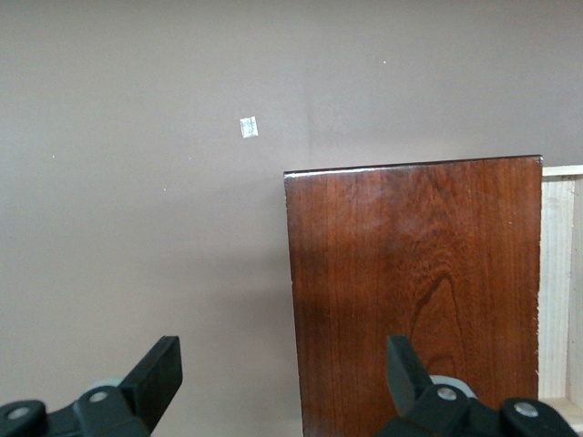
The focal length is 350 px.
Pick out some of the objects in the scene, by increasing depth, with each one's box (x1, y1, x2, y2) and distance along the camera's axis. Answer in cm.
1. brown wooden board: [284, 157, 542, 437], 35.7 cm
2. light wooden shelf: [538, 166, 583, 432], 46.1 cm
3. white tape piece: [240, 117, 259, 138], 54.9 cm

